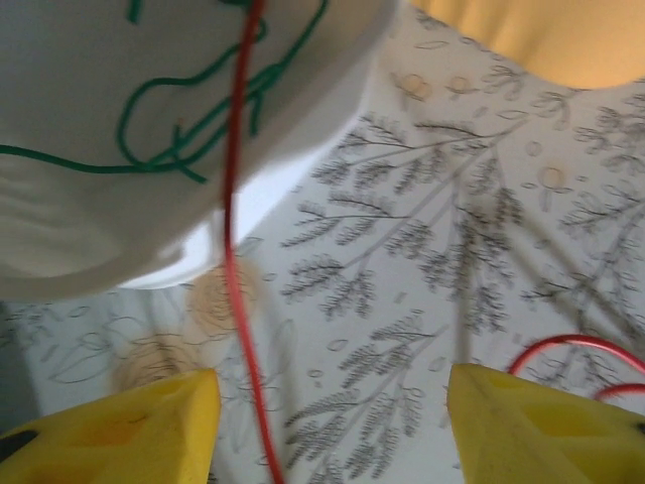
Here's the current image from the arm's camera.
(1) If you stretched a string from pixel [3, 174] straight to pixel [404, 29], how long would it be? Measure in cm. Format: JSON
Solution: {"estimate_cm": 18.0}
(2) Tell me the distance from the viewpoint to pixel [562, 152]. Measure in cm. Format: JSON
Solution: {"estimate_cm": 15.7}
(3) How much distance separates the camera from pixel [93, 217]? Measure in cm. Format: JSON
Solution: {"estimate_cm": 16.2}
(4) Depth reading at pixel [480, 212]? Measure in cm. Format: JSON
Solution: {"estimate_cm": 15.4}
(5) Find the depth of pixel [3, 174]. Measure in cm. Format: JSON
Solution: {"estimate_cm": 15.6}
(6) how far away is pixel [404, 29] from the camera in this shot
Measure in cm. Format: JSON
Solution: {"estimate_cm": 17.6}
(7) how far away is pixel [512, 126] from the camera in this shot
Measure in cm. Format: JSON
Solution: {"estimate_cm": 16.1}
